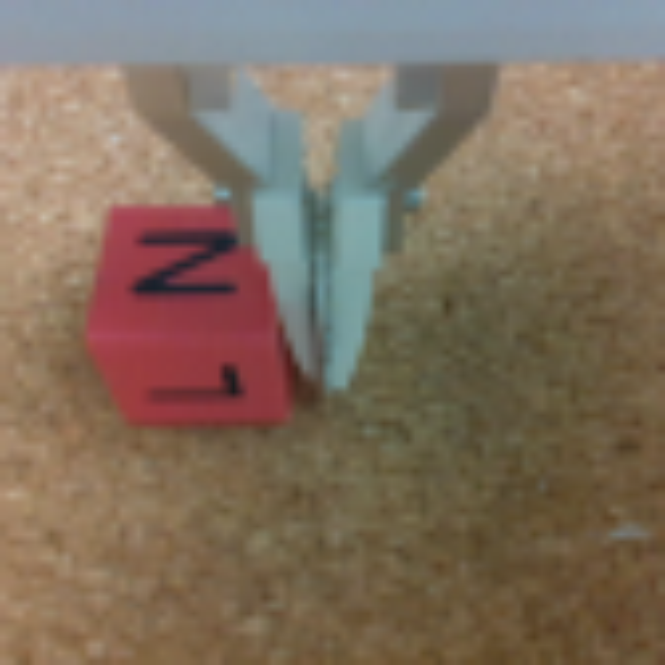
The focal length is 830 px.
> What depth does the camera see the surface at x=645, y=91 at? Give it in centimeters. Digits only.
24.2
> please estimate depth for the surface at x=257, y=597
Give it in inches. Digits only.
6.3
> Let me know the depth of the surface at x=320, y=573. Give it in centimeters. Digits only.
16.2
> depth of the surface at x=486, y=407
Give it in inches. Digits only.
7.2
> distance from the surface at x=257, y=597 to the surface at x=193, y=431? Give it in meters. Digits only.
0.039
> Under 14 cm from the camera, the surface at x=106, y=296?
no
